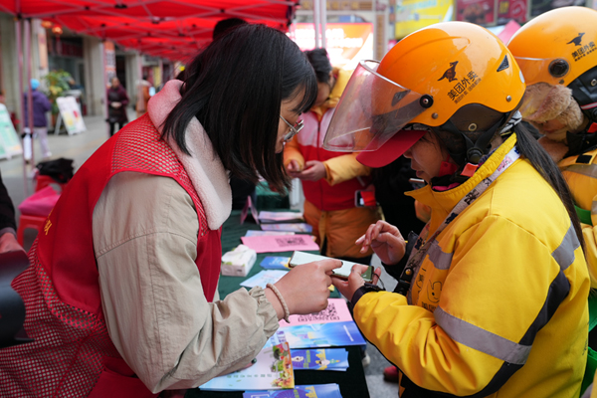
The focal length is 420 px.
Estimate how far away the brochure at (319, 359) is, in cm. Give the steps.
Edge pixels: (291, 359), (348, 359)
True size ≈ 20.7 cm
Size in pixels = 348 - 291 = 57 px
Distance from the camera = focal length · true size / size in pixels = 420 · 20.7 / 57 = 152.5 cm
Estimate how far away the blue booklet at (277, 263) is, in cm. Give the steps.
Edge pixels: (260, 262), (288, 263)
True size ≈ 15.6 cm
Size in pixels = √((288 - 260)² + (263 - 262)²) = 28 px
Distance from the camera = focal length · true size / size in pixels = 420 · 15.6 / 28 = 234.0 cm
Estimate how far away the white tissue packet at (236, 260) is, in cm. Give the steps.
Edge pixels: (221, 258), (256, 258)
True size ≈ 18.3 cm
Size in pixels = 256 - 221 = 35 px
Distance from the camera = focal length · true size / size in pixels = 420 · 18.3 / 35 = 219.6 cm
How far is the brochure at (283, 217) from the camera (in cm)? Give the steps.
Edge pixels: (258, 217), (302, 217)
True size ≈ 36.2 cm
Size in pixels = 302 - 258 = 44 px
Distance from the camera = focal length · true size / size in pixels = 420 · 36.2 / 44 = 345.5 cm
